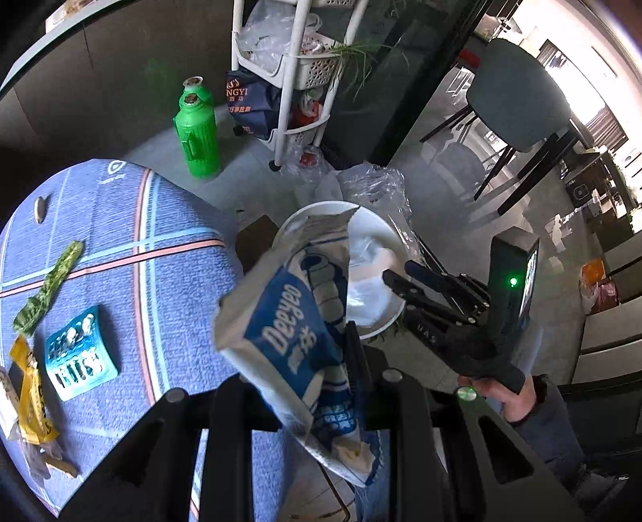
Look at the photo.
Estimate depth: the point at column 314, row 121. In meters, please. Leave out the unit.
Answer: 0.796
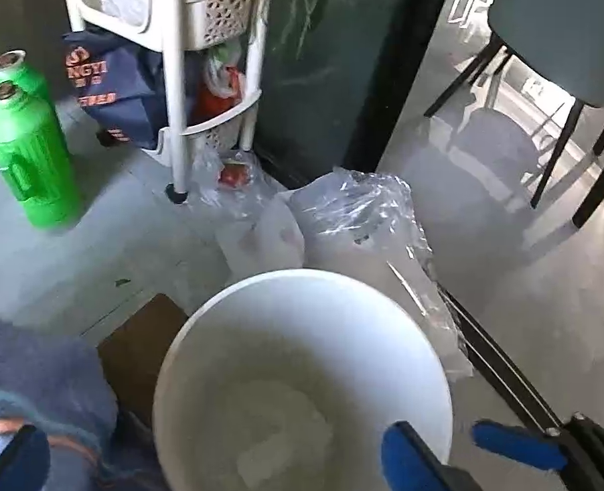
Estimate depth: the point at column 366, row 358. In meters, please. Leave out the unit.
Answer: 0.339
